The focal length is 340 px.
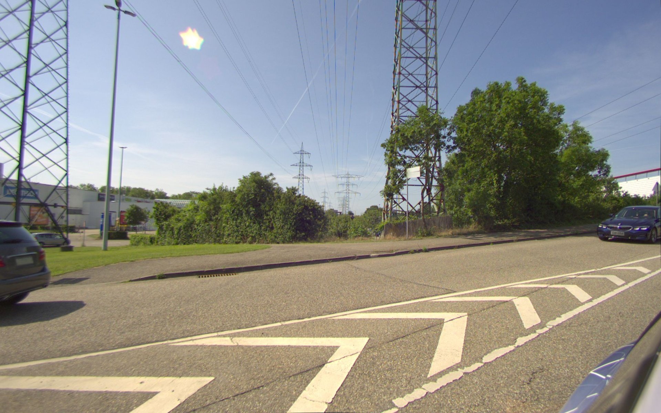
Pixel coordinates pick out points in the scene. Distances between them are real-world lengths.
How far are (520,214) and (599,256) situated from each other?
10.8 m

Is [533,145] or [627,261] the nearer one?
[627,261]

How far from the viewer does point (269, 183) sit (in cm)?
2230

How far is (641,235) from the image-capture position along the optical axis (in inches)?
535

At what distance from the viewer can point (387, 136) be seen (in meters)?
18.8

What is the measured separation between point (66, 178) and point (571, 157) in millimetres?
39834

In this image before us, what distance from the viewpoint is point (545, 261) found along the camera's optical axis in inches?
374

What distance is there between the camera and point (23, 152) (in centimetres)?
2581

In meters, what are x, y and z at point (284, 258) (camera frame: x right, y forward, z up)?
(-1.26, 10.33, -1.63)

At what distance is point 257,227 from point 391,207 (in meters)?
8.55

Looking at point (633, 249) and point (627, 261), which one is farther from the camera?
point (633, 249)

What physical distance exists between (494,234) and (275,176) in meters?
13.5

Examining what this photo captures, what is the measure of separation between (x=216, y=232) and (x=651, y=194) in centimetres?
3667

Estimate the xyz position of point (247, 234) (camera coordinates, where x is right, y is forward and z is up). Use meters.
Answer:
(-5.21, 22.71, -2.04)

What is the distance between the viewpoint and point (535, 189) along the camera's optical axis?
21612 mm

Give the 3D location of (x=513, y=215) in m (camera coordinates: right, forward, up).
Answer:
(10.78, 19.61, -0.71)

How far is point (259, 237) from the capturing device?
72.4ft

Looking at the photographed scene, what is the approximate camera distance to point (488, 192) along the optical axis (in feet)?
61.0

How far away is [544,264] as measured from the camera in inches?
349

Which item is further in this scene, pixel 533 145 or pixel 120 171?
pixel 120 171

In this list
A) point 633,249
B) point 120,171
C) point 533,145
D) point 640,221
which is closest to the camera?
point 633,249

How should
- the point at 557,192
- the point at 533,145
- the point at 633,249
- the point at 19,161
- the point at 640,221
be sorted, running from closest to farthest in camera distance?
the point at 633,249 < the point at 640,221 < the point at 533,145 < the point at 557,192 < the point at 19,161

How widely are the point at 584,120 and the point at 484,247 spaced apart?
22.3 meters
